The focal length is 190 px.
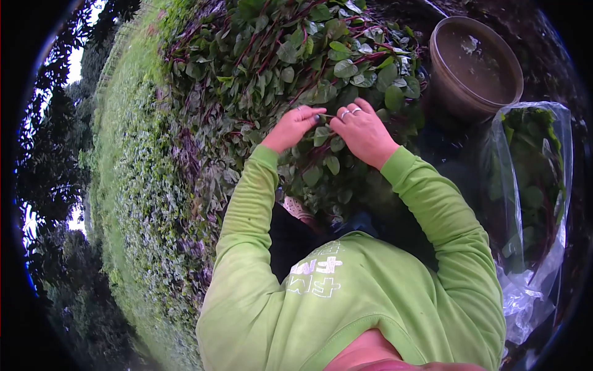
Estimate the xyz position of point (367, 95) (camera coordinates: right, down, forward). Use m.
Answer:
(0.160, -0.233, 0.446)

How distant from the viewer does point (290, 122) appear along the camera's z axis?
0.365 m

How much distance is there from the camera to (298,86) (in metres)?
0.493

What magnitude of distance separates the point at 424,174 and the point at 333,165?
0.239 metres

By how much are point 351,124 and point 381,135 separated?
60 mm

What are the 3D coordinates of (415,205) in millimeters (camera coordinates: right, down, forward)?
(187, 39, 287)

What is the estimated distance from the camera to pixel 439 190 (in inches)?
10.01

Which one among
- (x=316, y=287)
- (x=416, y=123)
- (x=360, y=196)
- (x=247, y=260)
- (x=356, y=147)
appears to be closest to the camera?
(x=316, y=287)

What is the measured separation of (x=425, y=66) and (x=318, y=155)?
68.7 cm

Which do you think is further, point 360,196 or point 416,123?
point 360,196

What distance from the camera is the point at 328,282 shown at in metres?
0.245

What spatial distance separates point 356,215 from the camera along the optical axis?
0.662 m

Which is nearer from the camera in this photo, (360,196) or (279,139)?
(279,139)

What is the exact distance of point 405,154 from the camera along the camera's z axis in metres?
0.292

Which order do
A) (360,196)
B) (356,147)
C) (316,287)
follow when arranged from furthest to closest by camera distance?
1. (360,196)
2. (356,147)
3. (316,287)

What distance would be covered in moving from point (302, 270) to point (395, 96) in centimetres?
43.2

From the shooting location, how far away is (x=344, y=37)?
0.394m

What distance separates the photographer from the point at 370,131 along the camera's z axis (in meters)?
0.326

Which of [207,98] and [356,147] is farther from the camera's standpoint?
[207,98]

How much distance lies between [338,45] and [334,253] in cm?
42.9

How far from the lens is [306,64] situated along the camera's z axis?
46.1 cm

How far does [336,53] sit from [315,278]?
44.9 cm

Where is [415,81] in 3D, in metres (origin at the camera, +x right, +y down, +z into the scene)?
(0.273, -0.257, 0.370)
